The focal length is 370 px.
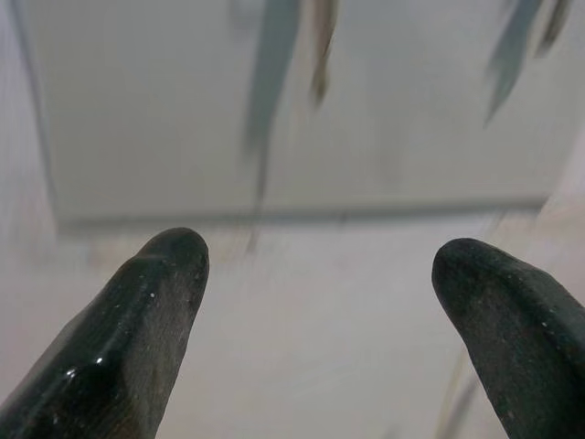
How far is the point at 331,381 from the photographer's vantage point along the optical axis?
27.2cm

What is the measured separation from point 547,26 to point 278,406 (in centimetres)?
28.6

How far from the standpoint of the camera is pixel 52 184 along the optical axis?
6.55 inches

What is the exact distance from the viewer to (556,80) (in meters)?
0.208

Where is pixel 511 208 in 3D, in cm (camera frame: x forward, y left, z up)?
(24.4, -13.9, 0.5)

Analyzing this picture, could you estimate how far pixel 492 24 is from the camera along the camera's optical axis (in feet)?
0.605

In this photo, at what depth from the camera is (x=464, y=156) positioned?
8.42 inches

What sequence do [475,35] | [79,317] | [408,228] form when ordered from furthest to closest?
[408,228] > [475,35] > [79,317]

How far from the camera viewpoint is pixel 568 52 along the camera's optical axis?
0.662 feet

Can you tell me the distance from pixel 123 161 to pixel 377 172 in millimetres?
127

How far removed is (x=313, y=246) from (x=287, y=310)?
47 millimetres

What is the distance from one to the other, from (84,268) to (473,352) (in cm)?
18.2

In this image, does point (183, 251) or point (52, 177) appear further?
point (52, 177)

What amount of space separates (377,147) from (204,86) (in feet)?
0.303

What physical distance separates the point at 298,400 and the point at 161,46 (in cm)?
24.3

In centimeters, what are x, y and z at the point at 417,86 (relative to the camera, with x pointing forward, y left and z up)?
(18.7, -6.0, 6.6)

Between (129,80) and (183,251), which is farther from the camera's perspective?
(129,80)

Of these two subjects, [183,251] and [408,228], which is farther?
[408,228]

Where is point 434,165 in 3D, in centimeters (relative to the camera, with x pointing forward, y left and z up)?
(21.1, -7.7, 2.9)

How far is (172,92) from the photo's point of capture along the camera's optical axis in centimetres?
16.1

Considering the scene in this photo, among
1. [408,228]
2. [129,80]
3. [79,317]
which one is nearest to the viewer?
[79,317]

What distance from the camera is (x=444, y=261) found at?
3.73 inches

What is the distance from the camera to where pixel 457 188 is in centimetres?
22.3
